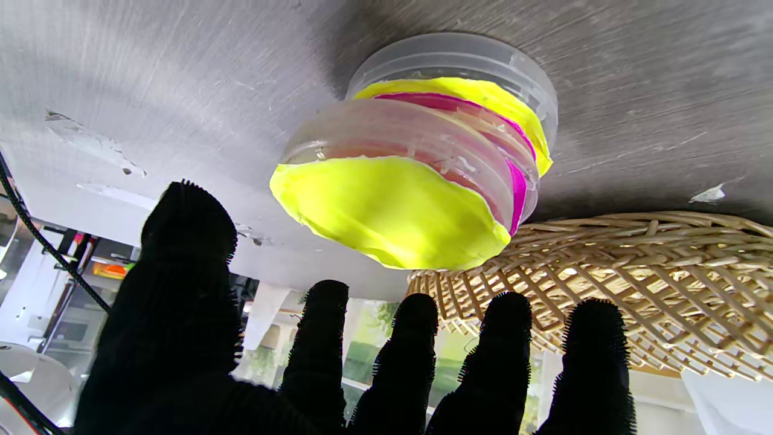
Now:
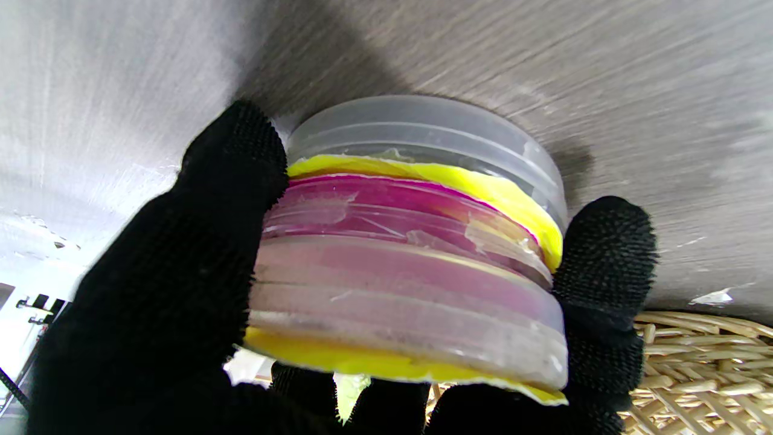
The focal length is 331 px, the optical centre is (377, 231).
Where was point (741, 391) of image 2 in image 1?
[721, 263]
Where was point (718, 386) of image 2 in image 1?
[703, 261]
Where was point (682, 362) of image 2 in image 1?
[677, 246]
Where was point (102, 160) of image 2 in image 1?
[207, 78]
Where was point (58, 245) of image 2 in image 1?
[126, 172]
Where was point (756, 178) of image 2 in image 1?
[747, 75]
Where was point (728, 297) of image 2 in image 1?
[722, 193]
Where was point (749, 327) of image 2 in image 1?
[737, 221]
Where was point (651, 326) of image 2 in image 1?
[654, 222]
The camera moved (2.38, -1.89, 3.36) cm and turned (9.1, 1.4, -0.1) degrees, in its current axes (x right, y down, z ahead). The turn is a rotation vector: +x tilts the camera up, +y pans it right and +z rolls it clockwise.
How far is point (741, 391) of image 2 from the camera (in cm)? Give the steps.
In image 1: (721, 263)
Lens distortion: too large to triangulate
Estimated depth ~ 11.7 cm
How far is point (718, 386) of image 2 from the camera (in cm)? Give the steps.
In image 1: (703, 261)
Lens distortion: too large to triangulate
Estimated depth ~ 12.1 cm
